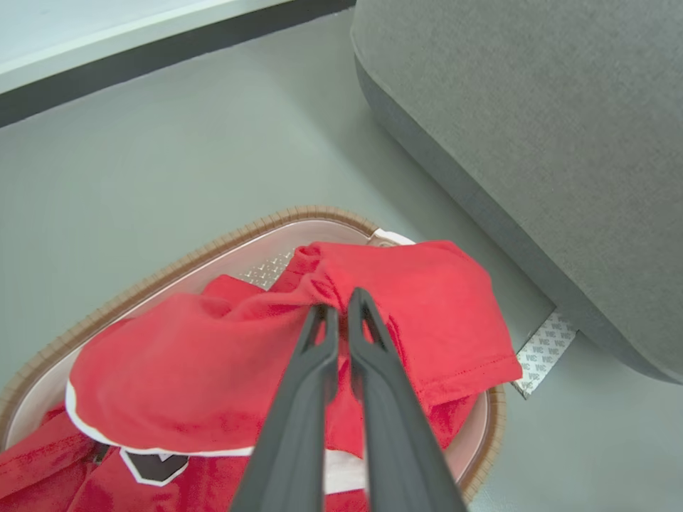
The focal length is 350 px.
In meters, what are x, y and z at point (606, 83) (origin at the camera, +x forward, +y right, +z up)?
(0.244, 0.187, 0.122)

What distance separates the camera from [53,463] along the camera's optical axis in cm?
18.1

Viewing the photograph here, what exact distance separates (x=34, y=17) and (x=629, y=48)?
564 millimetres

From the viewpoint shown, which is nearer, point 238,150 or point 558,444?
point 558,444

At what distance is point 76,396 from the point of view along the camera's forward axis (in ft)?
0.545

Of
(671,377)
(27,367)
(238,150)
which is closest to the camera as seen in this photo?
(27,367)

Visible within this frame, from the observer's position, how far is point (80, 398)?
0.165 meters

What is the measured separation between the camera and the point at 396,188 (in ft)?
1.603

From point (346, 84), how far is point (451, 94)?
26.5 centimetres

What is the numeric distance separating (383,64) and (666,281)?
34.0cm

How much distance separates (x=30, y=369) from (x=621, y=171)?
42.8 centimetres

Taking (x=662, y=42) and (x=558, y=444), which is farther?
(x=558, y=444)

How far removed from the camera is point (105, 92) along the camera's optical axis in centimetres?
47.3

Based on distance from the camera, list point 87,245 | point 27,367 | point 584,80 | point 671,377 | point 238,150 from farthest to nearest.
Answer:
point 238,150 > point 87,245 > point 671,377 > point 584,80 > point 27,367

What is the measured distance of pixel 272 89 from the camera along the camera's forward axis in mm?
529

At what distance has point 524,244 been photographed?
1.245ft

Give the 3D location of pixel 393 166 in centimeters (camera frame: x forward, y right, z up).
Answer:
(50.3, 7.4, 12.9)

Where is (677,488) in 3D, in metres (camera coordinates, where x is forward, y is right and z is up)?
(0.388, 0.409, -0.282)

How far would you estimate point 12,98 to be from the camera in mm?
403

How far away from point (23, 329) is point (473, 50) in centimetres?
51.0

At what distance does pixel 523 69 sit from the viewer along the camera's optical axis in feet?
0.920

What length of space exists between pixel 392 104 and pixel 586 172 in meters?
0.224
